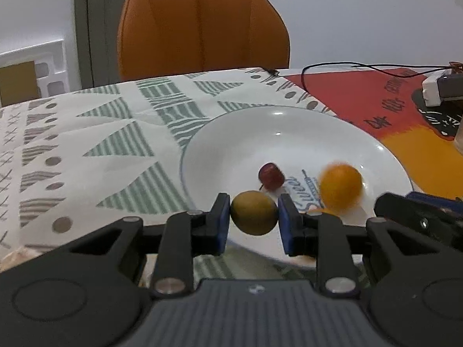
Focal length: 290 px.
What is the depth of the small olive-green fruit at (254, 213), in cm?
14.2
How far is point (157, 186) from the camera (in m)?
0.248
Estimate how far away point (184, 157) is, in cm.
23.7
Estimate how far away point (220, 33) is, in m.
0.749
